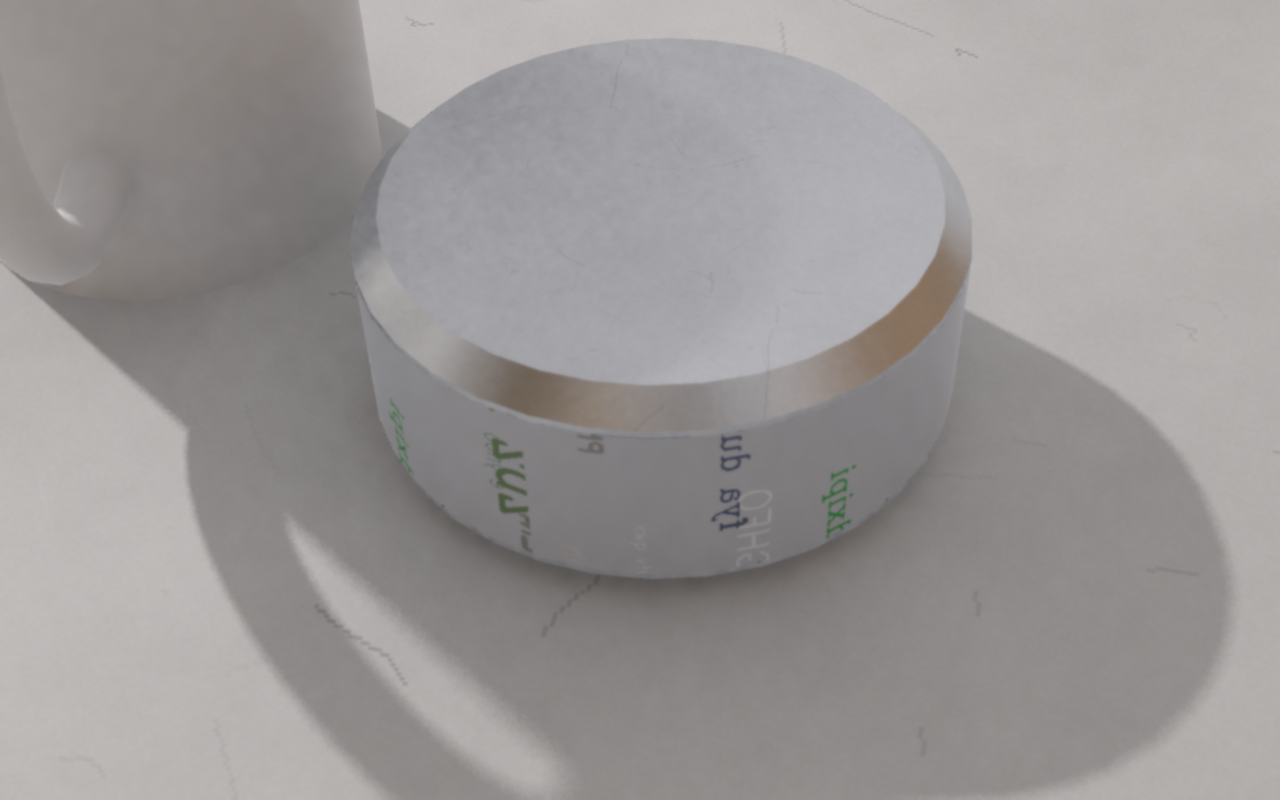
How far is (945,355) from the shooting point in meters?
0.227

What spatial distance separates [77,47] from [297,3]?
0.033 metres

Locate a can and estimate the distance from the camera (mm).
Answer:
[662,305], 216 mm

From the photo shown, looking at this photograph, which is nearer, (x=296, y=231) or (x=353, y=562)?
(x=353, y=562)

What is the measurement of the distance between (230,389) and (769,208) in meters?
0.087

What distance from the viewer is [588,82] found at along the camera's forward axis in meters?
0.252

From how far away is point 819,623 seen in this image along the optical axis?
0.731 feet

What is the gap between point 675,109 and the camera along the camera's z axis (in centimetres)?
24.7

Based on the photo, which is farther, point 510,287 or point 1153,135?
point 1153,135

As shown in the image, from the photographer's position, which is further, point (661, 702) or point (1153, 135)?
point (1153, 135)

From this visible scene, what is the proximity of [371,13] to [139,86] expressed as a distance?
0.311ft

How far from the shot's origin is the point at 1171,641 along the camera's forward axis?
0.720 feet

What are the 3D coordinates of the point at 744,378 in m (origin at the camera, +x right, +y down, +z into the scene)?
(0.013, -0.003, 0.206)

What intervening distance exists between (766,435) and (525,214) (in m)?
0.048

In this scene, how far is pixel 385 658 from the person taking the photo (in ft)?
0.723

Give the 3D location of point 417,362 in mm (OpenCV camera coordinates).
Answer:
(-28, -5, 215)

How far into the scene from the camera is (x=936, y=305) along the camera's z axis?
219 millimetres

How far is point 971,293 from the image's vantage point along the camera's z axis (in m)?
0.270
